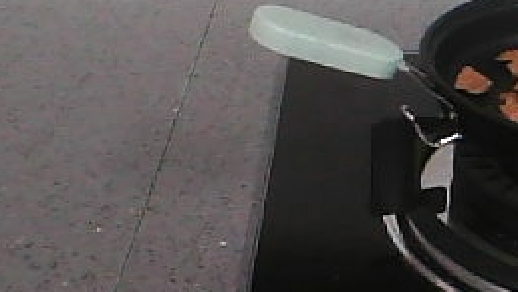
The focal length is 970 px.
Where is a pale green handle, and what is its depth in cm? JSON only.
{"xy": [300, 34], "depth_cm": 38.5}
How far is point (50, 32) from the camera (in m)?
0.67
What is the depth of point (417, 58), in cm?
43.0
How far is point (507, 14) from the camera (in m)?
0.50
